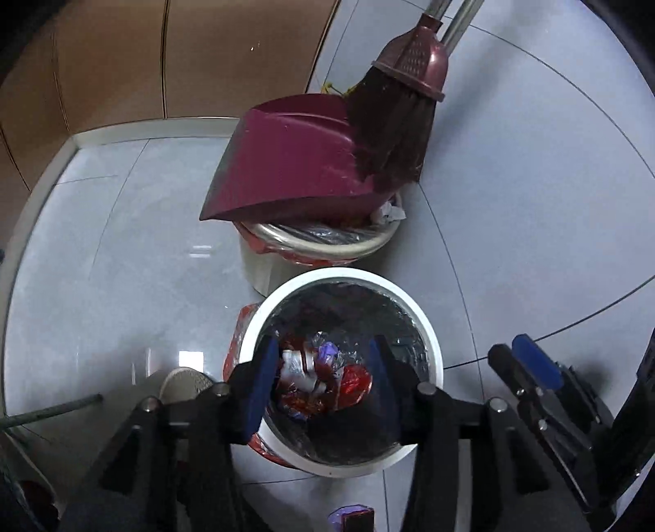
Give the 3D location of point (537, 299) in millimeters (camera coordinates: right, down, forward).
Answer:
(225, 25, 194)

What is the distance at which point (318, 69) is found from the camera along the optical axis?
0.529 metres

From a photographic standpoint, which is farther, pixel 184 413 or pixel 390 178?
pixel 390 178

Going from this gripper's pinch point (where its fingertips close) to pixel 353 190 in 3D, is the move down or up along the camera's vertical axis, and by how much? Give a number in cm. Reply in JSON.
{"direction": "up", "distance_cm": 13.2}

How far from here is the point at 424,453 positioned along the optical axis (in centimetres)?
5.1

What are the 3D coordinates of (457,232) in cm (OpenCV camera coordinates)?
(18.7, -6.1, 31.6)

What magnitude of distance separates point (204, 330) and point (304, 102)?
1.591ft

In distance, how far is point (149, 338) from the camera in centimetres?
42.4

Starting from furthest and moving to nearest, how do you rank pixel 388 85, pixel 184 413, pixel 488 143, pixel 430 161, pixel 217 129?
pixel 217 129 → pixel 430 161 → pixel 488 143 → pixel 388 85 → pixel 184 413

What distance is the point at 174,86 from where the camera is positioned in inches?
19.40

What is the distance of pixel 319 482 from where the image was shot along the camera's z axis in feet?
1.302

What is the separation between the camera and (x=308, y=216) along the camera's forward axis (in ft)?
0.951

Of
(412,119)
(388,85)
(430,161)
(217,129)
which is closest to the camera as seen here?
(412,119)

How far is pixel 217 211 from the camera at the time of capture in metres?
0.263

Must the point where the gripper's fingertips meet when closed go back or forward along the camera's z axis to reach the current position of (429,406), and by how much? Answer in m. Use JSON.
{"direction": "back", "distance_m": 0.061}

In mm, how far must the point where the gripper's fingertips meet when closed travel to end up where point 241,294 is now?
442

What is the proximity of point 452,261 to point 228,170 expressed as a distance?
1.094 ft

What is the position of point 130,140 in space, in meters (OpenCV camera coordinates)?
(-0.698, -0.489, 0.603)

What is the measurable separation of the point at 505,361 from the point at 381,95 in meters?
0.295

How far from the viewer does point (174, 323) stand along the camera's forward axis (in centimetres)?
45.7

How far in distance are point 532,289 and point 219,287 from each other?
55.8 cm

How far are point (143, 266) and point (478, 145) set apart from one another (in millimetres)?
689

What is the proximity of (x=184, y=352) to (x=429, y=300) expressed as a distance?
471 mm

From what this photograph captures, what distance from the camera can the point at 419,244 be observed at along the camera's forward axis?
0.401m

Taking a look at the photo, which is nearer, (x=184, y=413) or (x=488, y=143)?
(x=184, y=413)

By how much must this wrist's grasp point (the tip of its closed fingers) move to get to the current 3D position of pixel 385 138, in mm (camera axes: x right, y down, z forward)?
(65, -179, 99)

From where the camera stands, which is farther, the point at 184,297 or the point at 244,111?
the point at 244,111
